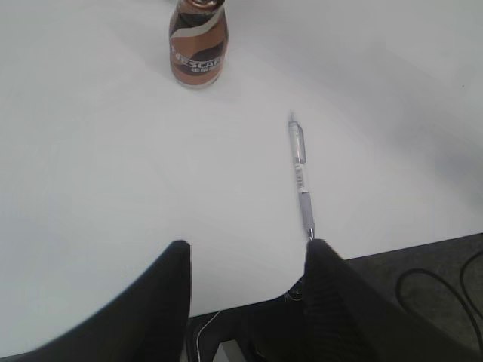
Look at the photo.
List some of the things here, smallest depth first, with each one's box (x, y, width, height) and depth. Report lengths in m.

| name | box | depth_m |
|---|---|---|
| brown coffee bottle | [169, 0, 59, 88] | 0.319 |
| silver pen | [288, 112, 27, 128] | 0.419 |

